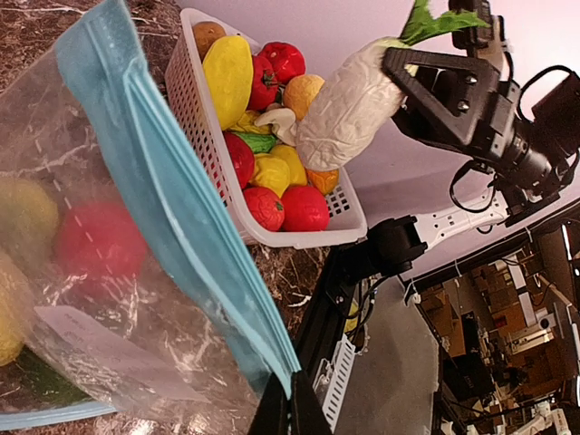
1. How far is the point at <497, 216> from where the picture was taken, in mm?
The estimated depth of the point at <497, 216> from the camera is 446 millimetres.
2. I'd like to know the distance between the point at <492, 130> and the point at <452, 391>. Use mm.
The segment joining the point at <492, 130> and the point at <452, 391> has a length of 4072 millimetres.
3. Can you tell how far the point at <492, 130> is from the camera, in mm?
The distance from the camera to the point at <492, 130> is 172 millimetres.
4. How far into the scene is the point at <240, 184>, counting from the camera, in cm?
The point at <240, 184> appears at a camera distance of 34.2 centimetres.
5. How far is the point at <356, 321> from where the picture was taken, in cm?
The z-distance from the camera to the point at <356, 321> is 51.0 centimetres.
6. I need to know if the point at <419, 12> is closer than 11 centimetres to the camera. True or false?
false
